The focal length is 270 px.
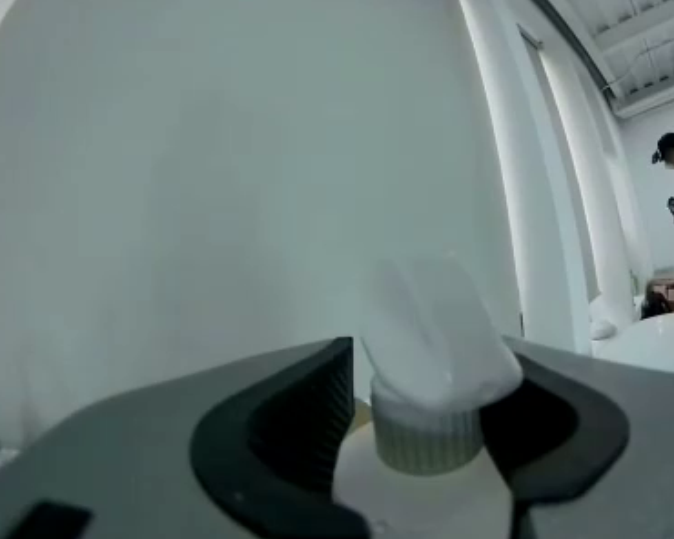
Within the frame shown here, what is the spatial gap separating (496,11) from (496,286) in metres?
1.23

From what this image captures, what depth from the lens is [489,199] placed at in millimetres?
836

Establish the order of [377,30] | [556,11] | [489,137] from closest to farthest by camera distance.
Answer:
[377,30] → [489,137] → [556,11]

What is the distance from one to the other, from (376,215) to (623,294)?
1823 mm

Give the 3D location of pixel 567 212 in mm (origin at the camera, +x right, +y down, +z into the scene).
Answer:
(865, -188, 791)

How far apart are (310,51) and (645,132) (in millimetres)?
4105

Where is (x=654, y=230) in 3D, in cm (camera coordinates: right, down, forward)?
(375.3, -26.0, 191.0)

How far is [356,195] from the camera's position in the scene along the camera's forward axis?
24.00 inches

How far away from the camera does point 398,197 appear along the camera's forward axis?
0.66m

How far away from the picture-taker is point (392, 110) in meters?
0.66

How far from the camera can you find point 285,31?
0.53 metres

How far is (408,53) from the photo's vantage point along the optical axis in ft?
2.30

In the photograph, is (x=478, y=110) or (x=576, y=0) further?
(x=576, y=0)

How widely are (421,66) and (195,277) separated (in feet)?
2.91

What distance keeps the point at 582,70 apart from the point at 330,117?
275.9 centimetres

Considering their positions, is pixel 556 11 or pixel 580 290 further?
pixel 556 11

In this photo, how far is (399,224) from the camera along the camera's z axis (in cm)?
66.0

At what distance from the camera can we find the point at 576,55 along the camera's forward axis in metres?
1.36

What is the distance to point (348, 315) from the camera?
0.60 m

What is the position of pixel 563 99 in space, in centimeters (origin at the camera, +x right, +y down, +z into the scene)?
(154.8, -116.4, 124.2)

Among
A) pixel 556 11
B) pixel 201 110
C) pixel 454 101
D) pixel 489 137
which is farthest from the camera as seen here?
pixel 556 11

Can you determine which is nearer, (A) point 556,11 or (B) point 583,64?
(A) point 556,11

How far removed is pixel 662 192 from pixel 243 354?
4.23 metres
